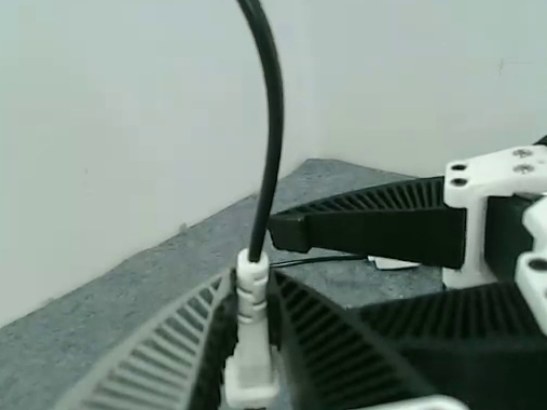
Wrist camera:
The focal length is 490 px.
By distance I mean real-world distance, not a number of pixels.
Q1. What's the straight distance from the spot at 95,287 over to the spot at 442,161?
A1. 51.7 cm

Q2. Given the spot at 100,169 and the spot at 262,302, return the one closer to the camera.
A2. The spot at 262,302

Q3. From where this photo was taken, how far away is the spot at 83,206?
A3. 57.0 cm

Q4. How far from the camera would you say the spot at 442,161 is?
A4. 73.4 cm

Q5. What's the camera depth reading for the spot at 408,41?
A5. 69.5 cm

